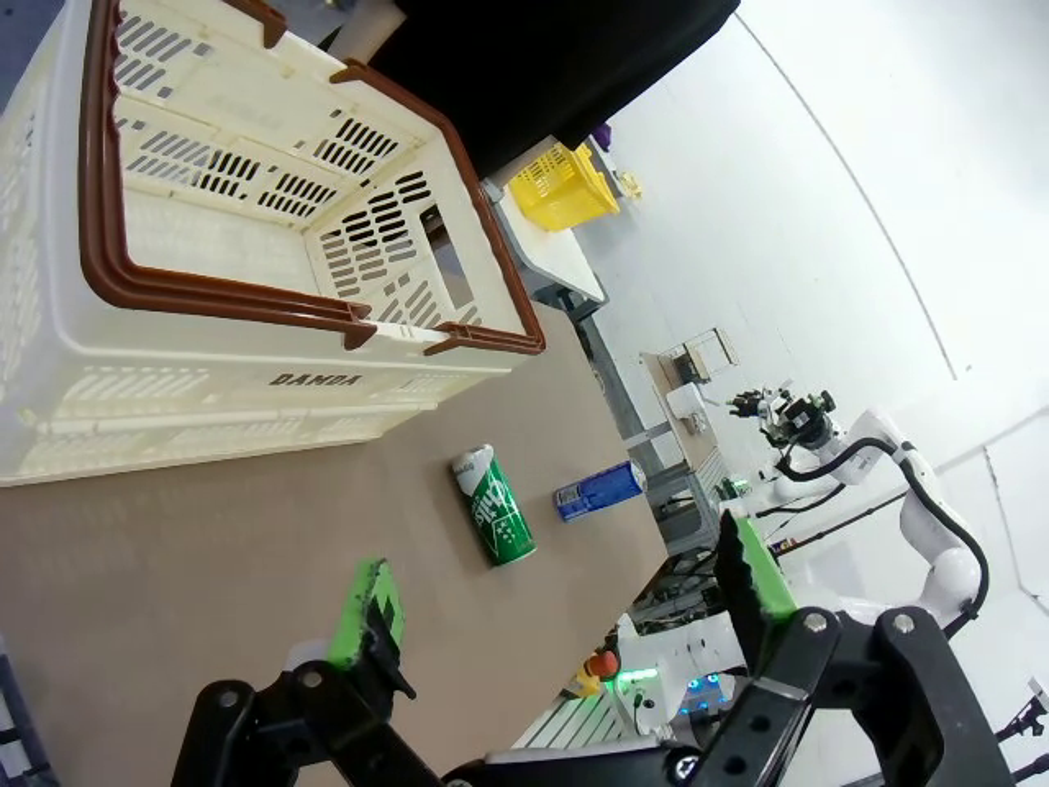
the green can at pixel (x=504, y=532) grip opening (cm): 4.9
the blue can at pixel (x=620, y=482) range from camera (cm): 82.5
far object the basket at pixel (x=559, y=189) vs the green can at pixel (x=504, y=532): basket
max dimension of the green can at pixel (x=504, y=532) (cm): 13.1
